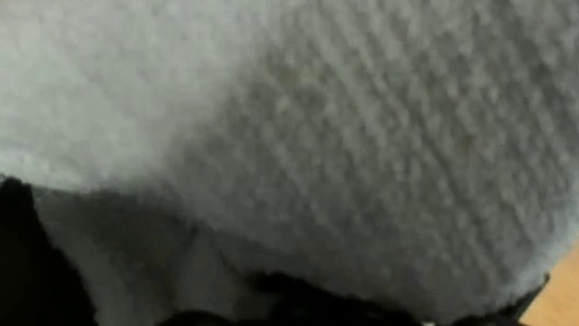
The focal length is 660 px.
Prompt: camera to the surface at [258, 196] distance pls
[cm] A rough figure will do.
Response: Approximately 12 cm.

Prompt: Taking depth into account, what's the distance between the surface at [506, 83] and the surface at [178, 126], in cm? A rough figure will do.
Response: I get 5 cm.

Prompt: Looking at this photo, what's the depth of the surface at [513, 214], in cm? A rough figure will do.
Response: Depth: 12 cm.

Prompt: Range to the surface at [540, 214], in cm? A rough figure will do.
Response: Looks like 12 cm.

Prompt: Taking depth into account, what's the distance between the surface at [540, 214] and the surface at [258, 196], in cm? A rough figure will do.
Response: They're about 5 cm apart.

Prompt: Could you estimate how far the surface at [158, 151] is from the camera, in cm? A rough figure will do.
Response: I'd estimate 12 cm.

Prompt: Tell me how far into the scene the surface at [506, 83] sits, measured from the camera. [cm] A rough figure will do.
Response: I'd say 11 cm.

